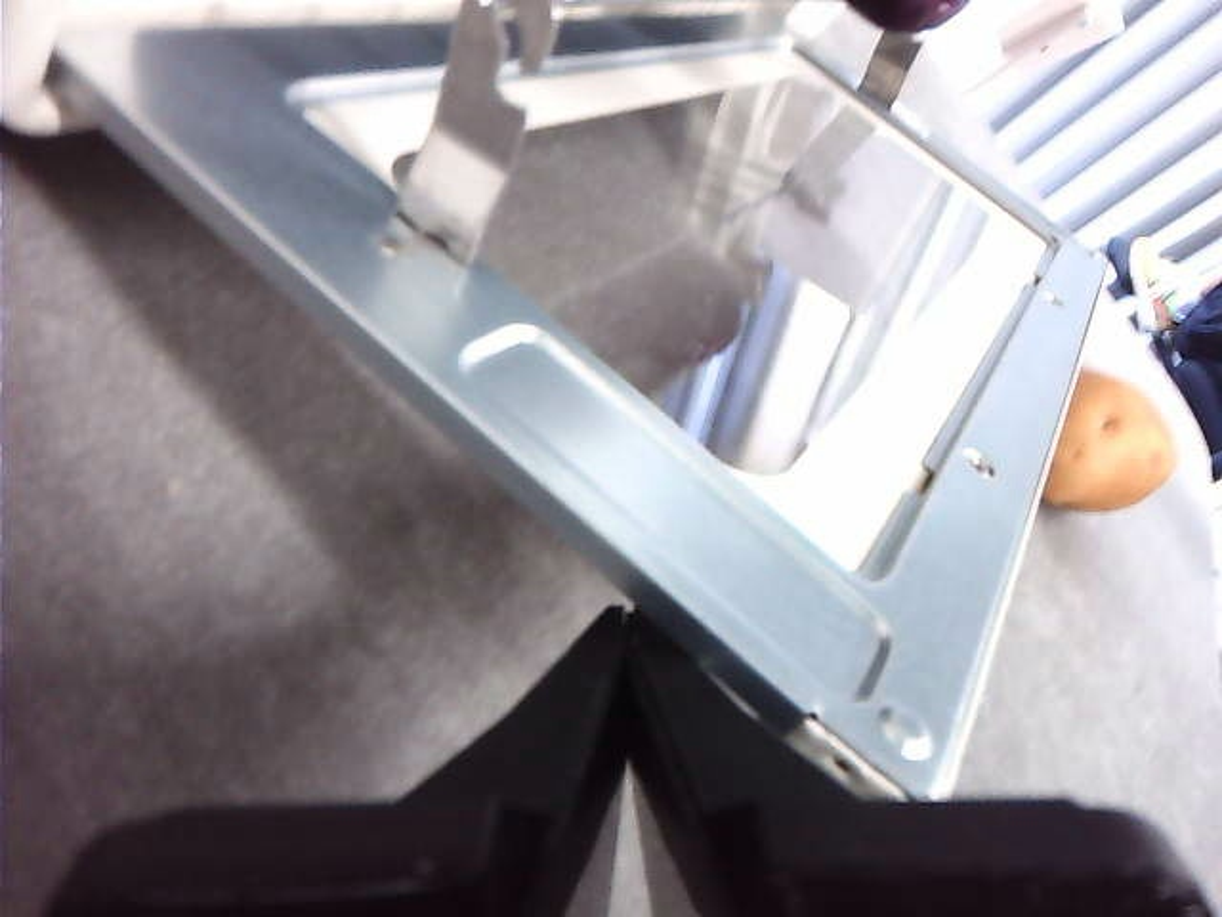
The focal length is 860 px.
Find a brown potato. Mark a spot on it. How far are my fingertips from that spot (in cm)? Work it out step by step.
Where the fingertips would meet: pixel (632, 667), depth ≈ 12.3 cm
Brown potato: pixel (1114, 457), depth ≈ 36.2 cm
Ahead = object depth − fingertip depth = 36.2 − 12.3 = 23.9 cm
Right of the fingertips ≈ 20.1 cm
Down from the fingertips ≈ -3.1 cm
Total distance = √(ahead² + right² + down²) = √(23.9² + 20.1² + (-3.1)²) = 31.4 cm
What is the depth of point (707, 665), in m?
0.114
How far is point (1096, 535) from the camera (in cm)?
42.9
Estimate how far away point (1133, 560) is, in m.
0.445
